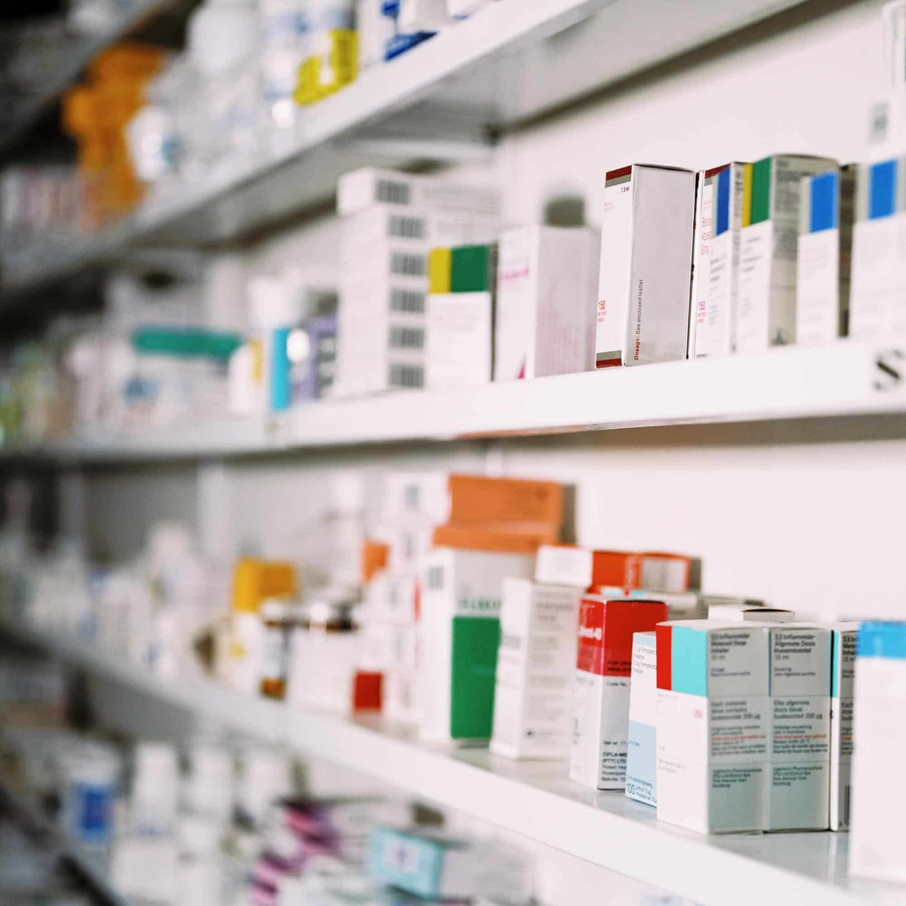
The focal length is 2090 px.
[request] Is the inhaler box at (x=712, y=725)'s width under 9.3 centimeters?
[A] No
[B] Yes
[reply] B
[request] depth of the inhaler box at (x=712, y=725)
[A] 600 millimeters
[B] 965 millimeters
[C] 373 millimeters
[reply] B
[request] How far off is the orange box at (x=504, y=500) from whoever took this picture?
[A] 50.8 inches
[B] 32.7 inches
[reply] A
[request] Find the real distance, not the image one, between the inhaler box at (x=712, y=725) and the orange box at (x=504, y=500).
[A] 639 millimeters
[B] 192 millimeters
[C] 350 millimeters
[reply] C
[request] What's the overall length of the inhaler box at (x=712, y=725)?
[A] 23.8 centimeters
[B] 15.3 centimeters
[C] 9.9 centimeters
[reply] C
